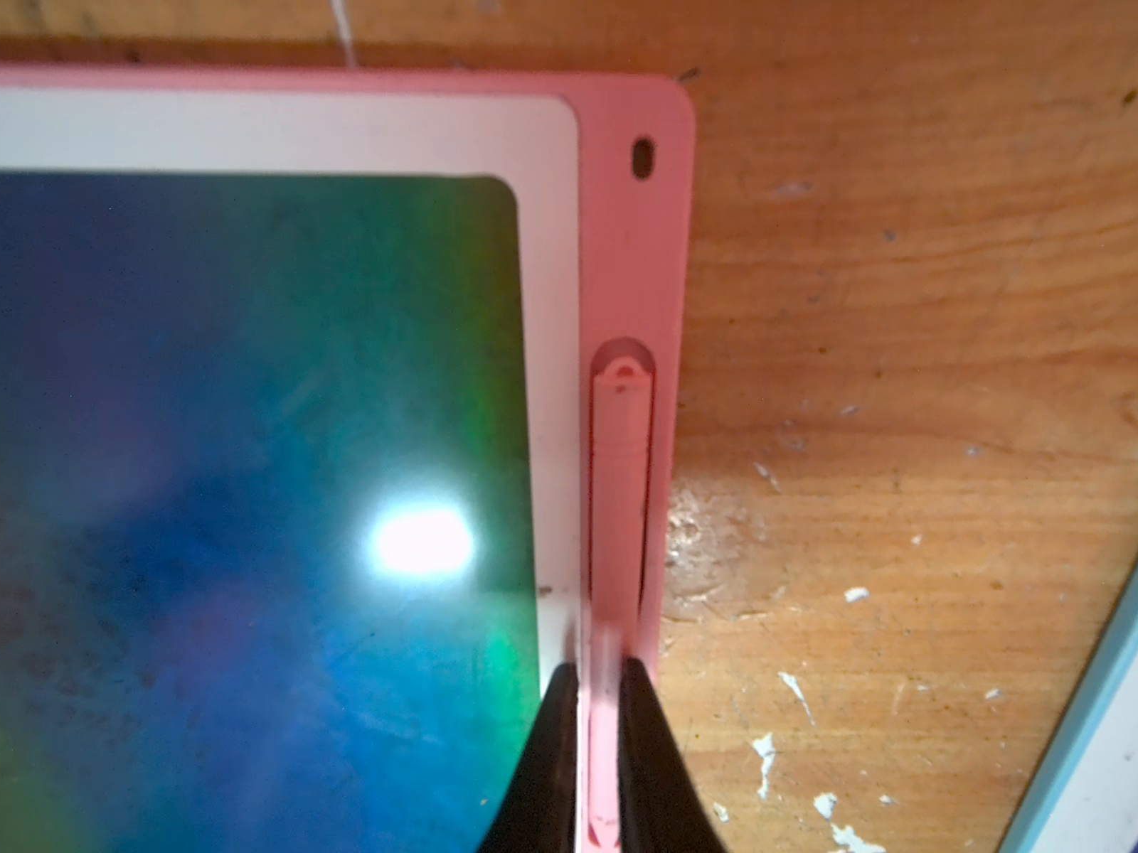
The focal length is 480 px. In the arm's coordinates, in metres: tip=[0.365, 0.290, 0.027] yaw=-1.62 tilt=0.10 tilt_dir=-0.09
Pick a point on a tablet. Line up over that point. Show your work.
Tablet: pixel (267, 335)
Spot straight below the gripper: (606, 676)
Error right in the image: about -0.053 m
Error up in the image: about 0.065 m
Image right, in the arm's axes = (cos(yaw), sin(yaw)) = (cos(-1.62), sin(-1.62)) = (-0.049, -0.999)
Image up, in the arm's axes = (-sin(yaw), cos(yaw)) = (0.999, -0.049)
Move = error right * image right + error up * image up = -0.053 * (-0.049, -0.999) + 0.065 * (0.999, -0.049) = (0.068, 0.050) m
Goal = tip + move = (0.365, 0.290) + (0.068, 0.050) = (0.433, 0.340) m
Length of the move = sqrt(0.068^2 + 0.050^2) = 0.084 m
Lined up before the move (within 0.02 m)? 0.084 >= 0.02, so no
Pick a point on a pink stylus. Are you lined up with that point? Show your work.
Pink stylus: pixel (622, 386)
Spot straight below the gripper: (606, 676)
Error right in the image: about 0.002 m
Error up in the image: about 0.058 m
Image right, in the arm's axes = (cos(yaw), sin(yaw)) = (cos(-1.62), sin(-1.62)) = (-0.049, -0.999)
Image up, in the arm's axes = (-sin(yaw), cos(yaw)) = (0.999, -0.049)
Move = error right * image right + error up * image up = 0.002 * (-0.049, -0.999) + 0.058 * (0.999, -0.049) = (0.058, -0.005) m
Goal = tip + move = (0.365, 0.290) + (0.058, -0.005) = (0.423, 0.285) m
Length of the move = sqrt(0.058^2 + (-0.005)^2) = 0.058 m
Lined up (within 0.02 m)? 0.058 >= 0.02, so no
